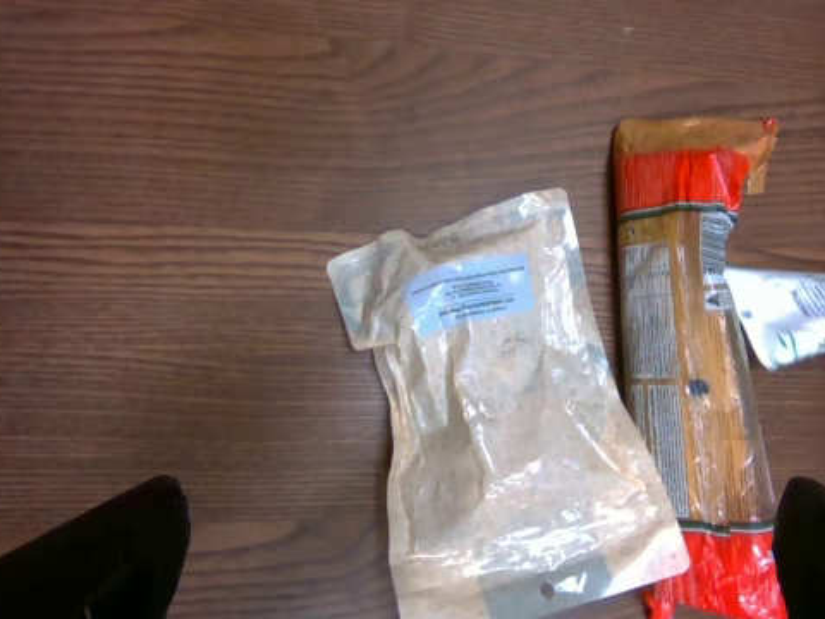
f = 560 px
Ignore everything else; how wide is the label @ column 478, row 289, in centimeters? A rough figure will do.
3

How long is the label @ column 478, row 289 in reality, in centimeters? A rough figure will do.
7

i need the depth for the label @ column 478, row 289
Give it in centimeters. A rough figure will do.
31

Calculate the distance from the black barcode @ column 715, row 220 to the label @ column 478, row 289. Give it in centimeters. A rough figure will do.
14

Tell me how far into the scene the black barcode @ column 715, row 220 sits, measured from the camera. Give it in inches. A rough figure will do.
12

